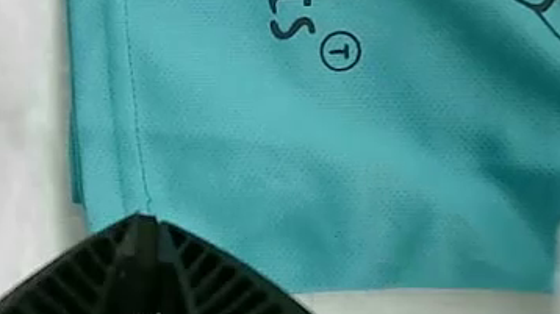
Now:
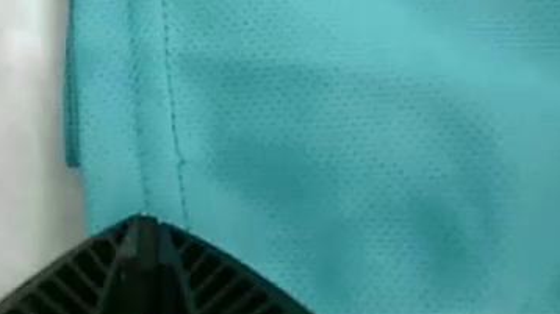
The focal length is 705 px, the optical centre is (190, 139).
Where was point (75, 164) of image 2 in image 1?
[79, 202]
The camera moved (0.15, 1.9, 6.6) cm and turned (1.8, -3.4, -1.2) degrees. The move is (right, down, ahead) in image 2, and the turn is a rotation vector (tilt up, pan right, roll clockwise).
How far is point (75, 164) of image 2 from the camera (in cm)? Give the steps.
Same point in image 1: (79, 202)
Lens distortion: small
Without the rotation = (79, 202) rotated by (-1.8, 3.4, 1.2) degrees = (120, 222)
Parallax in y = 222 - 164 = 58 px
Pixels from centre = 222 - 139 = 83 px
Depth = (focal length * move down - pixels from centre * move ahead) / parallax = (705 * 1.9 - 83 * 6.6) / 58 = (1339.5 - 547.8) / 58 = 791.7 / 58 = 13.7 cm
